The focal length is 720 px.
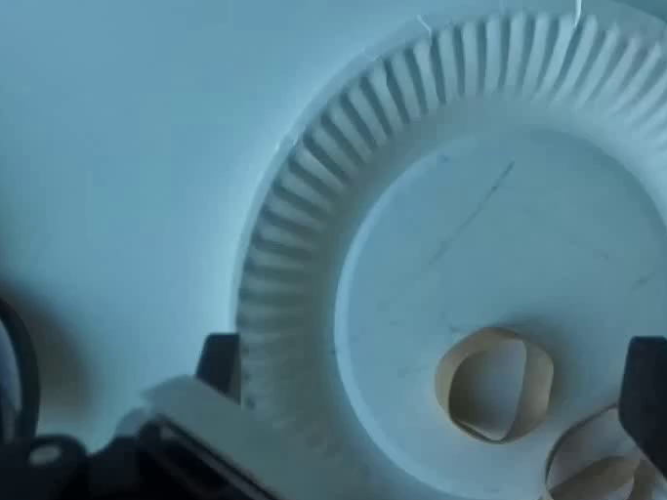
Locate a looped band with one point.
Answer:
(590, 485)

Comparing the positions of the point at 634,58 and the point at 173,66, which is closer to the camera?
the point at 173,66

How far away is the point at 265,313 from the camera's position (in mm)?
243

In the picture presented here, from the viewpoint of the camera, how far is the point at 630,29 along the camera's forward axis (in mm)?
268

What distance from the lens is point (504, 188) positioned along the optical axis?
0.268 meters

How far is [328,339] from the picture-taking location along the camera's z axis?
254 millimetres

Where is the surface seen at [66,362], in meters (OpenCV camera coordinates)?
(-0.087, 0.037, 0.230)

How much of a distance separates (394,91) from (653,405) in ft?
0.463

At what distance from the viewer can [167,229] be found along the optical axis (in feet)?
0.772

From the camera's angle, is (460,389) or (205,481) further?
(460,389)

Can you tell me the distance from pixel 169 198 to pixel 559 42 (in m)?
0.151

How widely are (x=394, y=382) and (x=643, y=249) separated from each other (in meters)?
0.111

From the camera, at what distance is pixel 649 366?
0.508ft

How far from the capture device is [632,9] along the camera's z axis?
0.268 metres

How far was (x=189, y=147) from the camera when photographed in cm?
23.5

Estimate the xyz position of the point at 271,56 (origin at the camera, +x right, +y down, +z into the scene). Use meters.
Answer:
(-0.021, -0.065, 0.240)

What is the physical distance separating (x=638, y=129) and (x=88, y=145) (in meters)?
0.201

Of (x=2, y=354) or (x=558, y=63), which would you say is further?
(x=558, y=63)
